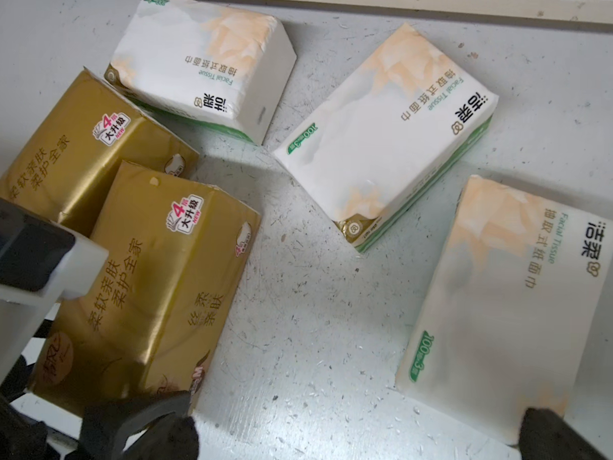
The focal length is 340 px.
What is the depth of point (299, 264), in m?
0.28
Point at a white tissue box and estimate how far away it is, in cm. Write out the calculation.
Pixel: (203, 61)
Opposite edges: (126, 29), (283, 87)
Apparent size = √((283 − 126)² + (87 − 29)²) = 167 px
True size ≈ 14.3 cm
Distance from the camera = focal length × true size / apparent size = 340 × 14.3 / 167 = 29.1 cm
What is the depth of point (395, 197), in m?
0.23
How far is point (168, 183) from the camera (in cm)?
23.4
